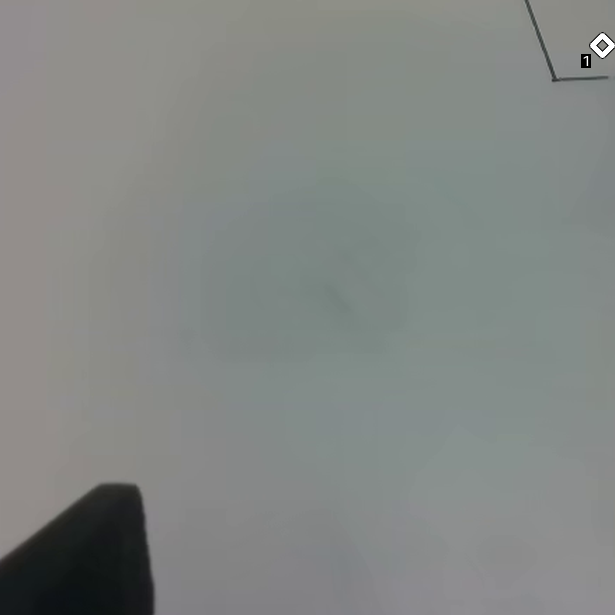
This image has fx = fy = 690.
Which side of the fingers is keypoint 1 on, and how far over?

right 116 millimeters

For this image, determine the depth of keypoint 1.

~411 millimeters

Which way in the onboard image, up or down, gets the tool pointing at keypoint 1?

up

